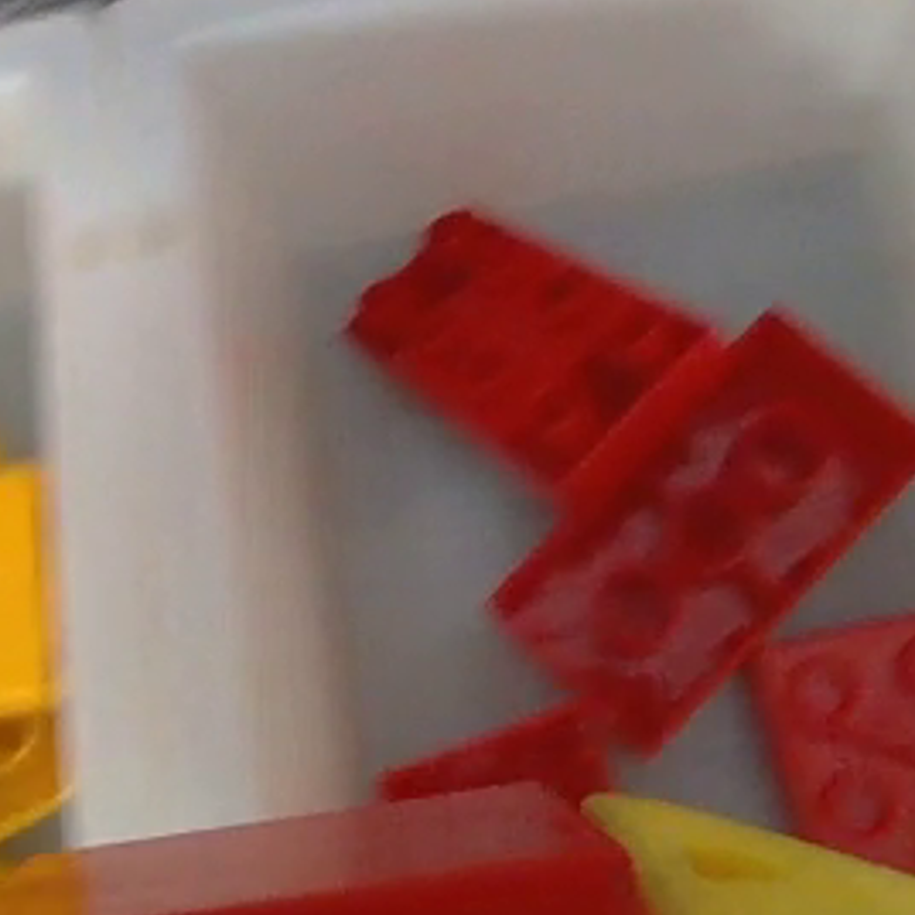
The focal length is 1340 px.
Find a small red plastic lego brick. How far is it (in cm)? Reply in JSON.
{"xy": [701, 524], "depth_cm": 20.0}
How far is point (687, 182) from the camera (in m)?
0.231
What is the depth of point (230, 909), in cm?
6.1
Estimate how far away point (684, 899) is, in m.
0.073
